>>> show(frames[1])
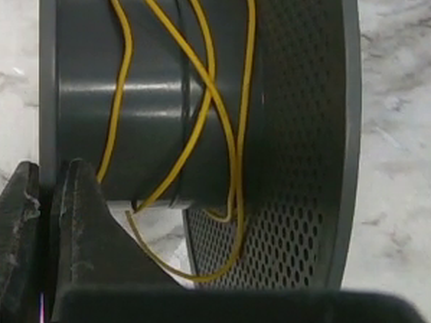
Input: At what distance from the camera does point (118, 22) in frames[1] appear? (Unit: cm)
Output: 18.3
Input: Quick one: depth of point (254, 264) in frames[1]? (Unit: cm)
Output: 19.0
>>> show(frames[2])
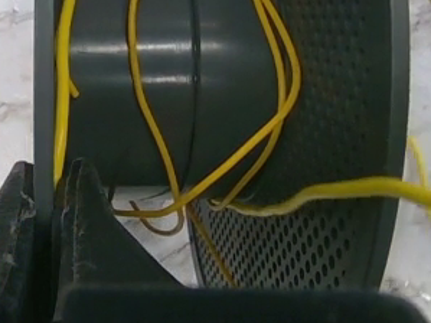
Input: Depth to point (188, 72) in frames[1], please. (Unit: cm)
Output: 18.3
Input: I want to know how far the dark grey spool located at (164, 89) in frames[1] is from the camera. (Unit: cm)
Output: 18.2
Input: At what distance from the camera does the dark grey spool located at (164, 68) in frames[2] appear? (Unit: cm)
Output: 16.0
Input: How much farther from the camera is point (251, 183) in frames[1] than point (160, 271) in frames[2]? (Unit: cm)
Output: 10.5
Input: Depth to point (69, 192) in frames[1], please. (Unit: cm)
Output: 11.7
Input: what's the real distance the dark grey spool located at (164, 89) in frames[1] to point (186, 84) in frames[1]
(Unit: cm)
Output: 0.7
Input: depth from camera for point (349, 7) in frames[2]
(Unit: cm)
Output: 13.5
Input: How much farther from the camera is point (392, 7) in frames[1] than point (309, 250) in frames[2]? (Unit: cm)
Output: 17.9
